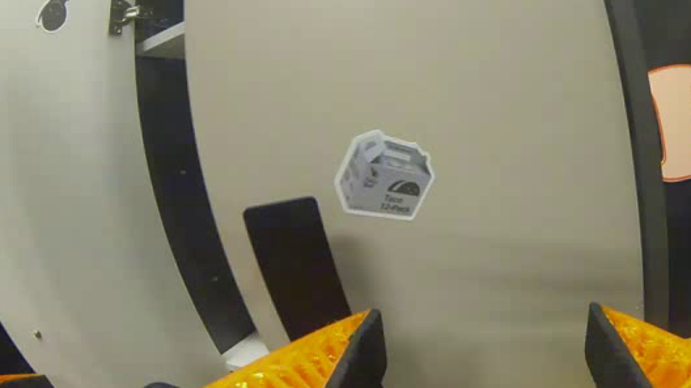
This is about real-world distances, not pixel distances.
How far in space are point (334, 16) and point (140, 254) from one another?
1.200 ft

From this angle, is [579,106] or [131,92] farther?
[131,92]

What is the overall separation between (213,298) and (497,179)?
446mm

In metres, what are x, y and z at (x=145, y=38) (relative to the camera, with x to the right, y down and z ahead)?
(-0.267, -0.199, 0.450)

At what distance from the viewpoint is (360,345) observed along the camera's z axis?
0.443ft

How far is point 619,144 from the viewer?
210 mm

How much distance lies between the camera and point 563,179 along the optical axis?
222mm

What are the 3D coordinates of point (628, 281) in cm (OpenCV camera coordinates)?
(18.2, 7.4, 22.8)

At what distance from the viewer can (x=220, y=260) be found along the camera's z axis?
0.569 m

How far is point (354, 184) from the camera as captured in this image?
0.245 m

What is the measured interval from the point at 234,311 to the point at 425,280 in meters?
0.404

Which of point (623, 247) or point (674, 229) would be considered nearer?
point (623, 247)

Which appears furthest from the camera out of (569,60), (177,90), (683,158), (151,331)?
(683,158)

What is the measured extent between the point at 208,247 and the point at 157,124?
19.1 cm

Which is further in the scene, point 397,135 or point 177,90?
point 177,90

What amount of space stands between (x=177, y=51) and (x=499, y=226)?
17.99 inches

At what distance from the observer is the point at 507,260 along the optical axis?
23.9 centimetres

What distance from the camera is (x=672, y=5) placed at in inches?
27.62

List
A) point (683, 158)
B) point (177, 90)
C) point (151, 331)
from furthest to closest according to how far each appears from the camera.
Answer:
point (683, 158), point (177, 90), point (151, 331)

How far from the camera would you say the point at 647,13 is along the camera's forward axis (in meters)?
0.725

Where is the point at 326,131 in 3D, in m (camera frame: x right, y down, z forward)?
(-0.012, -0.041, 0.243)

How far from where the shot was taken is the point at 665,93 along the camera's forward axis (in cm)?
73.6

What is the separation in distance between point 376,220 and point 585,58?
0.553ft
